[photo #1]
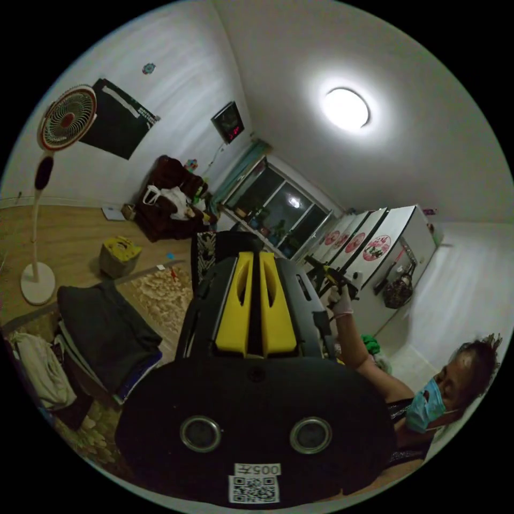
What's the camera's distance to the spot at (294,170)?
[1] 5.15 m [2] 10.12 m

1

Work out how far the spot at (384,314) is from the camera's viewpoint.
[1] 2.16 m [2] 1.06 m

1

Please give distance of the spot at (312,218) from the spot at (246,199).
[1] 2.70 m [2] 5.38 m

1

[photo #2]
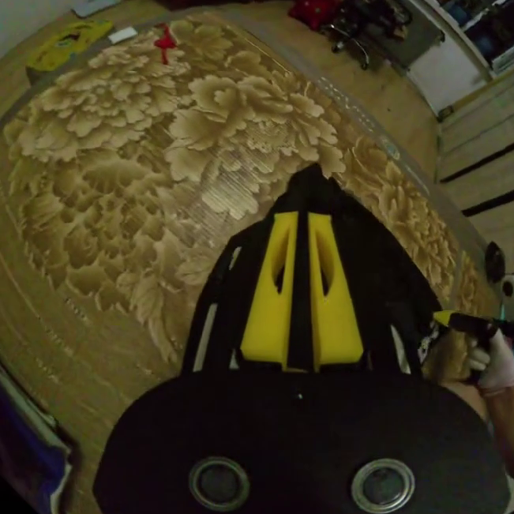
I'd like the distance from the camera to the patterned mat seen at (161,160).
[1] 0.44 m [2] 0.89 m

1

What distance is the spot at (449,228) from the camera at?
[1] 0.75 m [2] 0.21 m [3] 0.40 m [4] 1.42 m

1

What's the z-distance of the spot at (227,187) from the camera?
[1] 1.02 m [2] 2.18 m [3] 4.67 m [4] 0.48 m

4

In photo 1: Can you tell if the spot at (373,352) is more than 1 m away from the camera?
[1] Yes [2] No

1

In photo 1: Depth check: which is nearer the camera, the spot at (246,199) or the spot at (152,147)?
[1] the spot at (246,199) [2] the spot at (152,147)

2

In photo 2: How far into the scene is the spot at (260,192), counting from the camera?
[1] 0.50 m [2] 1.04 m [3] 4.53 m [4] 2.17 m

1

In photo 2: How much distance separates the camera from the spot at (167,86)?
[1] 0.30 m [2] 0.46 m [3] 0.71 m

2

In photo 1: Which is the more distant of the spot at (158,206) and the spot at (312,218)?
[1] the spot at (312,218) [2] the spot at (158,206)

1

